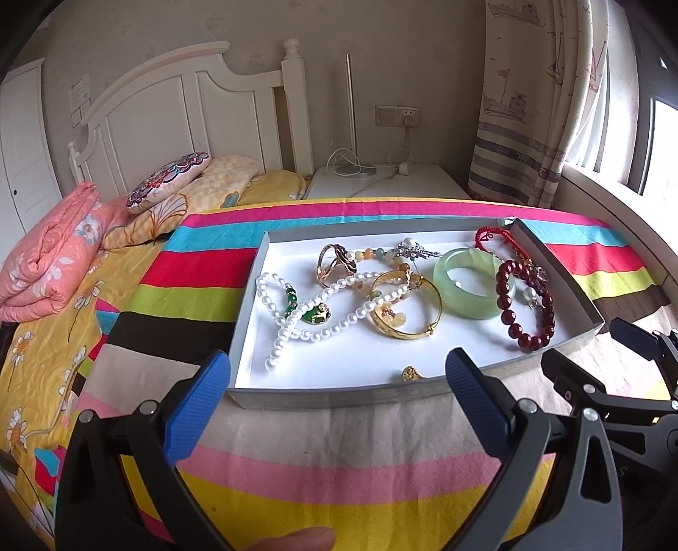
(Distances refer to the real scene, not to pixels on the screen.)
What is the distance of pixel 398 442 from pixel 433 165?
1.09 metres

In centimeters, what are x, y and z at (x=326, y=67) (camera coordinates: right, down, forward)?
(-4.5, -80.4, 75.4)

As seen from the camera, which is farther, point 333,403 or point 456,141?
point 456,141

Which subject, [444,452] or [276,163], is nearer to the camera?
[444,452]

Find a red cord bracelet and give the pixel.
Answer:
[492,233]

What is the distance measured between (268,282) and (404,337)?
0.13 metres

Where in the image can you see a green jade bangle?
(471, 305)

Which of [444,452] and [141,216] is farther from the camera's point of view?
[141,216]

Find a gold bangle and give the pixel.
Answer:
[423, 331]

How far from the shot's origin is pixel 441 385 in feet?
0.44

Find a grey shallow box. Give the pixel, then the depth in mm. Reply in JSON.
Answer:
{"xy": [339, 398], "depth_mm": 137}

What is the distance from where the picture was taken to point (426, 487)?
0.10 m

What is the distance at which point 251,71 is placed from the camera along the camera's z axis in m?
0.75

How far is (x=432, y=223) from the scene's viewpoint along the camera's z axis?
0.26 meters

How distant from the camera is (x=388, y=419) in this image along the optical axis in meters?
0.14

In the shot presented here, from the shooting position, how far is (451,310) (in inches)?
7.86

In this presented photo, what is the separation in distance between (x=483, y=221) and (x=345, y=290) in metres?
0.18

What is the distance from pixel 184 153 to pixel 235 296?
1085 mm

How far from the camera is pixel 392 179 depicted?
0.83m

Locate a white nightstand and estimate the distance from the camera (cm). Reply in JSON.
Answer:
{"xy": [383, 185], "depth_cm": 78.9}

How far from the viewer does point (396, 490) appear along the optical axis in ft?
0.35

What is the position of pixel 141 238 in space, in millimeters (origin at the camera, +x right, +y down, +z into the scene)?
(-656, -135, 688)

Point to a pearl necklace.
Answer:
(339,297)
